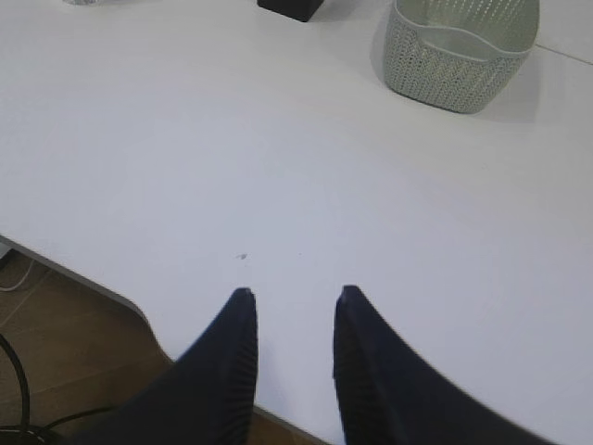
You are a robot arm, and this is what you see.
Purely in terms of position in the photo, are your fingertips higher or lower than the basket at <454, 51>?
In the photo, the fingertips appear lower than the basket at <454, 51>.
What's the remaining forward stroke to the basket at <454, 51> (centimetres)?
Still 37.9 centimetres.
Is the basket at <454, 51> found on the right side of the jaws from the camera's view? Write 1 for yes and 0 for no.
1
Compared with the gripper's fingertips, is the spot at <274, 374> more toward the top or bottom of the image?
The spot at <274, 374> is nearer the bottom of the image than the gripper's fingertips.
